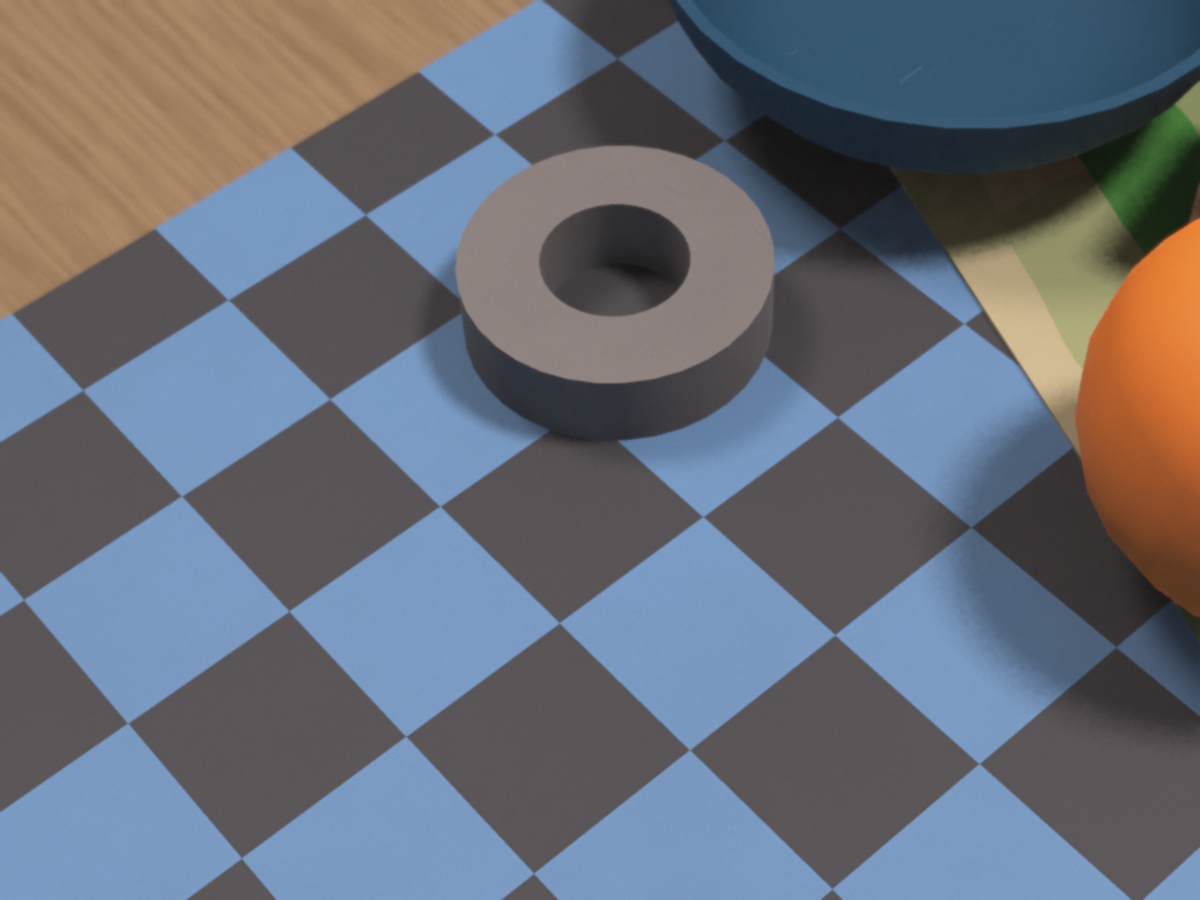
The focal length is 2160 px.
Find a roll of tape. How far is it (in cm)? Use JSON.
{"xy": [623, 355], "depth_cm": 43.9}
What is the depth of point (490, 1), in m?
1.90
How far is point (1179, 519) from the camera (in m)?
0.37
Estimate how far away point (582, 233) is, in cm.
46.9
